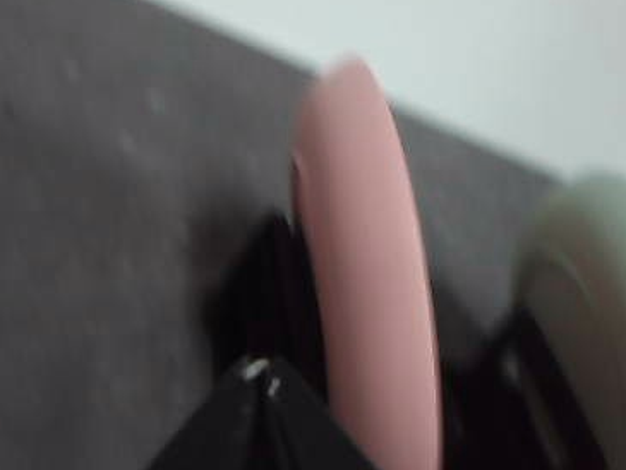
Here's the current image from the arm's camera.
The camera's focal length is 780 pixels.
(1) Let me know the depth of the pink plate @ [371, 302]. In m, please. Return JSON.
Solution: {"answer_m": 0.255}
(2) Give me the range from the camera to the spot at pixel [232, 167]. In m, please. Return JSON.
Solution: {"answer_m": 0.556}
(3) Say the depth of the spot at pixel [38, 355]. In m, please. Return JSON.
Solution: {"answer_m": 0.345}
(4) Estimate depth: the spot at pixel [162, 278]. In m, please. Return JSON.
Solution: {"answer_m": 0.426}
(5) How far is the spot at pixel [127, 343] to the pink plate @ [371, 302]? In m, please. Return JSON.
Solution: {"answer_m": 0.167}
(6) depth of the spot at pixel [127, 343]
In m, please. Return JSON.
Solution: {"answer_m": 0.377}
(7) Which of these is closer to the viewer: the spot at pixel [379, 203] or the spot at pixel [458, 9]? Return JSON.
Solution: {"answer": "spot at pixel [379, 203]"}
